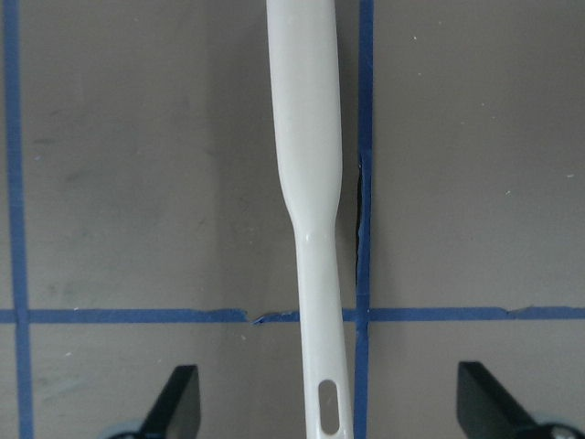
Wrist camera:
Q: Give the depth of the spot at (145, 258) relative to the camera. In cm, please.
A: 31.8 cm
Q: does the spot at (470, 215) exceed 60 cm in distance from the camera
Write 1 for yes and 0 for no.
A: 0
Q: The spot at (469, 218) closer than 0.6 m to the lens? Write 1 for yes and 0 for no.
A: 1
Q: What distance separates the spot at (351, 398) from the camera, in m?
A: 0.326 m
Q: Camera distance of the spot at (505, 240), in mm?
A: 325 mm
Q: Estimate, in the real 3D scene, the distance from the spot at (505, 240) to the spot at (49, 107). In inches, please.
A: 14.0 in
